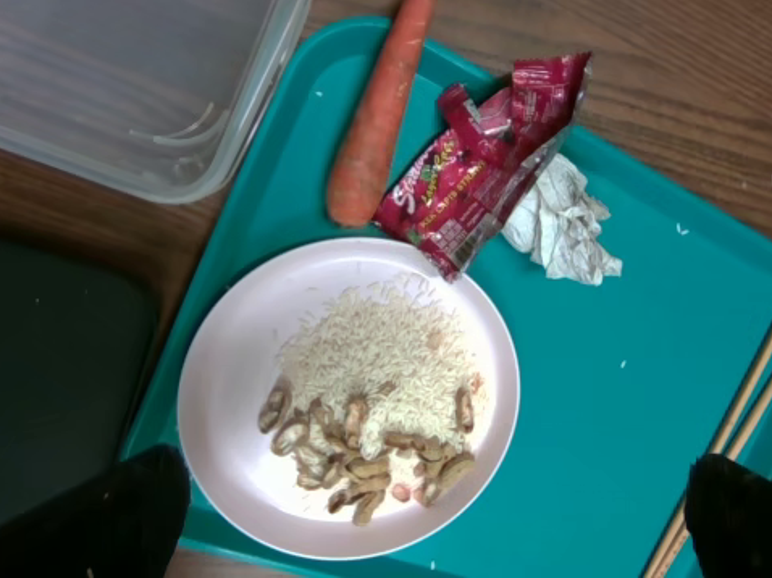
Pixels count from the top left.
> Going by the image alone, is the teal tray @ (569, 515) on the right or the left of the white plate @ (231, 370)?
[1] left
[2] right
[2]
> Would the fingertips move past the carrot with the gripper advancing 38 centimetres?
[1] Yes
[2] No
[1]
> With respect to the carrot, does the teal tray @ (569, 515) appear down or up in the frame?
[1] up
[2] down
[2]
> Tell me: right or left, which direction moves the gripper away from the carrot?
[1] right
[2] left
[1]
> I need the teal tray @ (569, 515) at the red snack wrapper. Do I move it left or right in the picture?
[1] left
[2] right
[1]
> Which way, up or down in the image, would the red snack wrapper have to slide to end up at the white plate @ (231, 370)?
[1] up
[2] down
[2]
